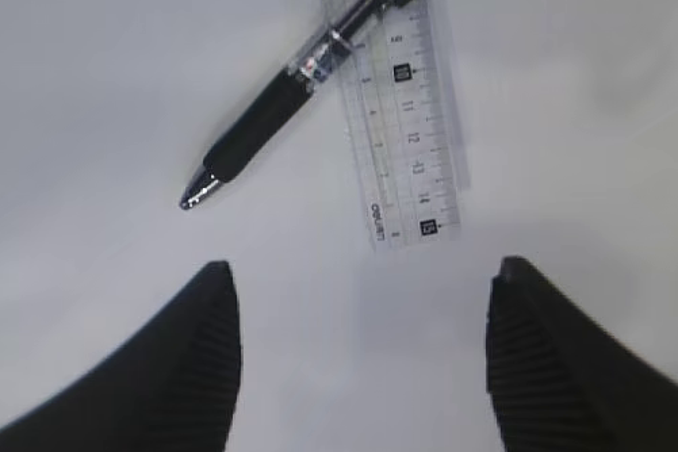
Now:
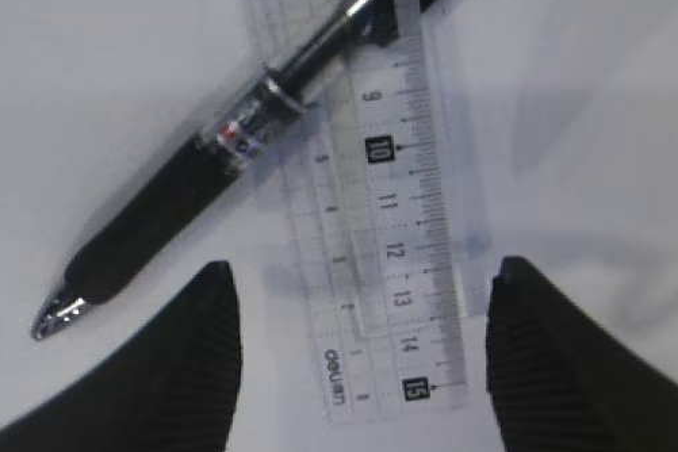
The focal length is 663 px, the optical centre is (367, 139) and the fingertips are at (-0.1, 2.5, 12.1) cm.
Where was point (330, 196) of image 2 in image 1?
[372, 104]
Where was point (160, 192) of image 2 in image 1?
[265, 105]
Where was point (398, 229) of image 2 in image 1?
[415, 124]
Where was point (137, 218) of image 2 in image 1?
[251, 122]
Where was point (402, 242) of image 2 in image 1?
[417, 132]
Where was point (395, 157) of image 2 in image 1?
[412, 77]
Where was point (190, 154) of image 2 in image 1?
[282, 80]
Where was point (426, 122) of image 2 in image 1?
[430, 54]
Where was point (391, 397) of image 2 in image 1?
[413, 234]
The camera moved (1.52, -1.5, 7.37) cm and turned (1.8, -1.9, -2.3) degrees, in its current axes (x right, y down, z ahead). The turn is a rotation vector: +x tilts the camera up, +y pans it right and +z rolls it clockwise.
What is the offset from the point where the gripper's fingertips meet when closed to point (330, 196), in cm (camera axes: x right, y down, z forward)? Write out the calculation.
In image 1: (372, 104)
Lens distortion: small
Without the rotation = (372, 104) rotated by (-1.8, 1.9, 2.3) degrees = (395, 126)
Shift in y = 126 - 196 = -70 px
Pixels from centre = 126 - 139 = -13 px
Depth = (focal length * move down - pixels from centre * move ahead) / shift = (663 * (-1.5) - (-13) * 7.37) / (-70) = (-994.5 - (-95.81)) / (-70) = -898.69 / (-70) = 12.8 cm
Right of the camera = (x - centre x) * depth / focal length = (330 - 367) * 12.8 / 663 = -0.7 cm
Down from the camera = (y - centre y) * depth / focal length = (196 - 139) * 12.8 / 663 = 1.1 cm
From the fingertips = (right, down, depth) - fingertips = (-0.7, 1.1, 12.8) - (-0.1, 2.5, 12.1) = (-0.6, -1.4, 0.7) cm
Between the fingers? maybe
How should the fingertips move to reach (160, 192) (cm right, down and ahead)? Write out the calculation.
In image 1: (265, 105)
Lens distortion: small
Without the rotation = (265, 105) rotated by (-1.8, 1.9, 2.3) degrees = (289, 122)
Shift in x = 289 - 160 = 129 px
Pixels from centre = 289 - 367 = -78 px
Depth = (focal length * move right - pixels from centre * move ahead) / shift = (663 * 1.52 - (-78) * 7.37) / 129 = (1007.76 - (-574.86)) / 129 = 1582.62 / 129 = 12.3 cm
Right of the camera = (x - centre x) * depth / focal length = (160 - 367) * 12.3 / 663 = -3.8 cm
Down from the camera = (y - centre y) * depth / focal length = (192 - 139) * 12.3 / 663 = 1.0 cm
From the fingertips = (right, down, depth) - fingertips = (-3.8, 1.0, 12.3) - (-0.1, 2.5, 12.1) = (-3.7, -1.5, 0.2) cm
Between the fingers? maybe
